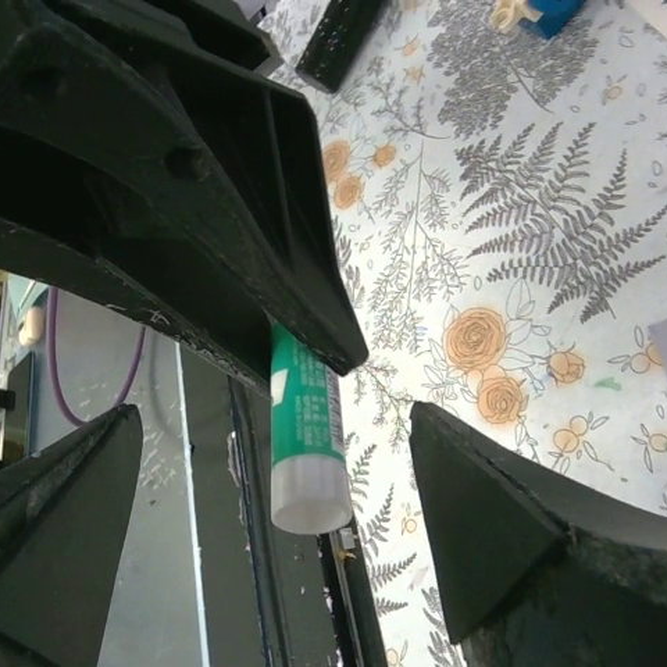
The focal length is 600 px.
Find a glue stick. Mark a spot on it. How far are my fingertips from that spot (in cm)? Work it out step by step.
Where the fingertips would meet: pixel (274, 414), depth ≈ 14.9 cm
Glue stick: pixel (310, 482), depth ≈ 14.3 cm
Ahead = object depth - fingertip depth = 14.3 - 14.9 = -0.6 cm
Right of the fingertips ≈ 0.8 cm
Down from the fingertips ≈ 1.6 cm
Straight-line distance = sqrt(ahead^2 + right^2 + down^2) = sqrt((-0.6)^2 + 0.8^2 + 1.6^2) = 1.9 cm
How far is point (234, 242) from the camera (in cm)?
14.2
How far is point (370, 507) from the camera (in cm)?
37.7
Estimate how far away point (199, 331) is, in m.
0.165
